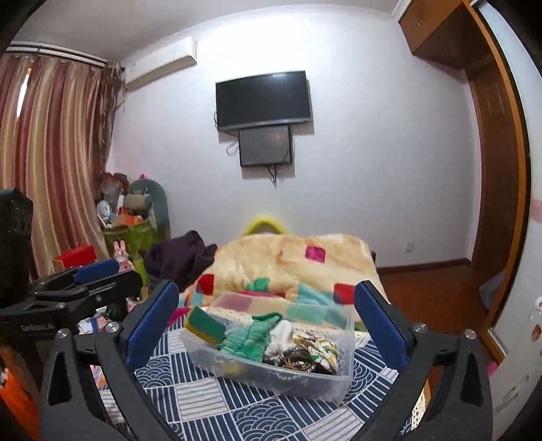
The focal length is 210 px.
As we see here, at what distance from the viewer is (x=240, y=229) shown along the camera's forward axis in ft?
5.799

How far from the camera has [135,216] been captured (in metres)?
1.628

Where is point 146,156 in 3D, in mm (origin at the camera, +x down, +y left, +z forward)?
(-679, 1170, 1745)

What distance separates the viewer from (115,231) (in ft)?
4.687

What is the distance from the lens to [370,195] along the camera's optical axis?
1.506 meters

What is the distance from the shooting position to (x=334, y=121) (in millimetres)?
1402

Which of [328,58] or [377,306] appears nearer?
[377,306]

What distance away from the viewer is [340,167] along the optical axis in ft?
4.898

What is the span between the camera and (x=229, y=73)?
1.425 m

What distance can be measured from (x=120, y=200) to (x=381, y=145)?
2291 millimetres

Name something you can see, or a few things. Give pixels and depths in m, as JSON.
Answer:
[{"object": "black television", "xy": [264, 100], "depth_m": 1.388}, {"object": "white cloth", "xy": [281, 336], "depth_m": 0.283}]

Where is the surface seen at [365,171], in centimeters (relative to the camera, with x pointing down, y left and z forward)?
(-41.6, -77.9, 146.3)

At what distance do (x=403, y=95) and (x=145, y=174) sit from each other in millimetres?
2483

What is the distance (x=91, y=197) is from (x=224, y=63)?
1.702 m

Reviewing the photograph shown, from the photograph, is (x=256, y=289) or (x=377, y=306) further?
(x=256, y=289)

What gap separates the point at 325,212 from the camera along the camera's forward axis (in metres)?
1.607

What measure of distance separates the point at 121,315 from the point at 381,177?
184.9cm

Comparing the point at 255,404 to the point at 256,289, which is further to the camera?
the point at 256,289
